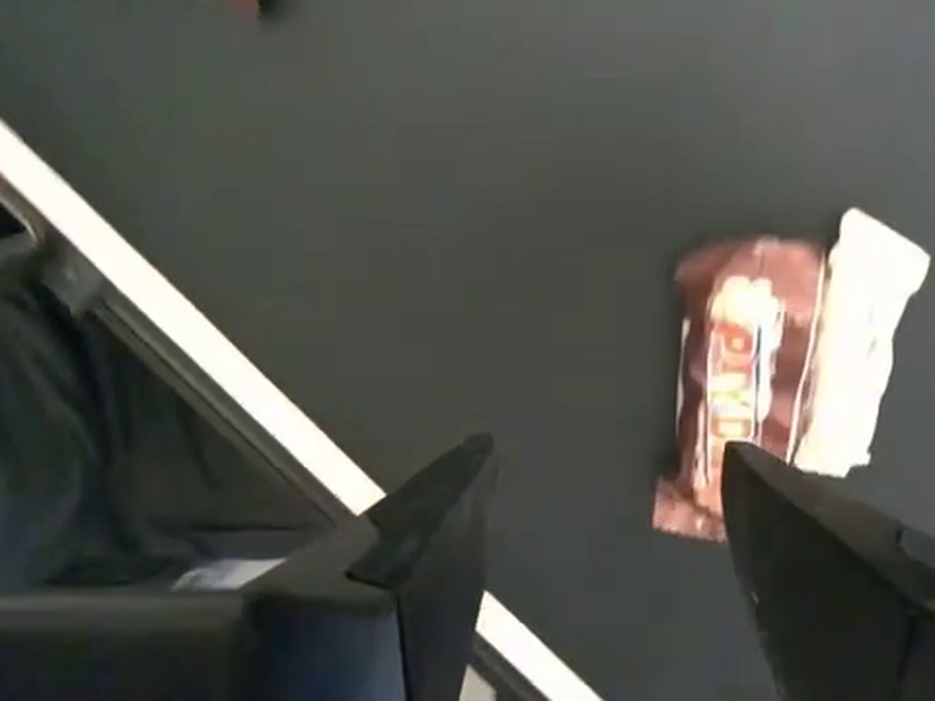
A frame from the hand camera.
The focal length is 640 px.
With the camera held level facing south, which way from centre lies the white bar located at <856, 341>, east or west?
West
Suppose the picture is rotated 270 degrees counterclockwise. Is the white bar located at <856, 341> then in the bottom or top half?
Bottom
